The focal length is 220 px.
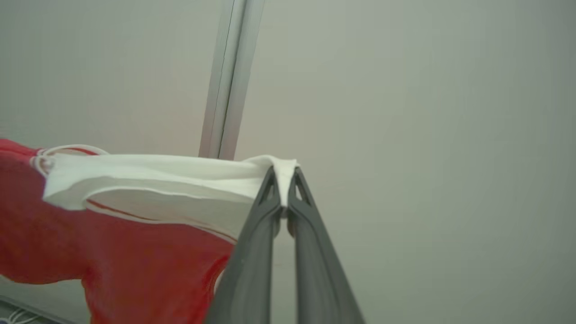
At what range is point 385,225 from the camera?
431 millimetres

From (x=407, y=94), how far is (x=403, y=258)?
324mm

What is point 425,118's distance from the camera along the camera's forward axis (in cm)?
40.0

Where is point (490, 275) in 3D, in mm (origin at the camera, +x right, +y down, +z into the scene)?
(421, 241, 430)

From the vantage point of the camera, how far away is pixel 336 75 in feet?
1.317

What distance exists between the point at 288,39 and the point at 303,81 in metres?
0.080

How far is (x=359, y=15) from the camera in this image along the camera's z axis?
387mm

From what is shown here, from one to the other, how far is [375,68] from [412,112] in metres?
0.107

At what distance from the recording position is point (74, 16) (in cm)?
41.3

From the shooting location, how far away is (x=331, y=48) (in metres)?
0.397

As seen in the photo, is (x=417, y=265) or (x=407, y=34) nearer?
(x=407, y=34)

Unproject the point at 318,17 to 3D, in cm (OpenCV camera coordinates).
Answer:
(5.6, -25.7, 39.3)

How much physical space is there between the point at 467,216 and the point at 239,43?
553 millimetres

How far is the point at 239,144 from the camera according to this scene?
42.7 centimetres

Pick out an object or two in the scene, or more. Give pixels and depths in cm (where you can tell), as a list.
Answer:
- slim grey metal post (227,77): 42.2 cm
- cloth (157,173)

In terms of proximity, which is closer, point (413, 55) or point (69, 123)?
point (413, 55)

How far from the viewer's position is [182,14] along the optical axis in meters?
0.408
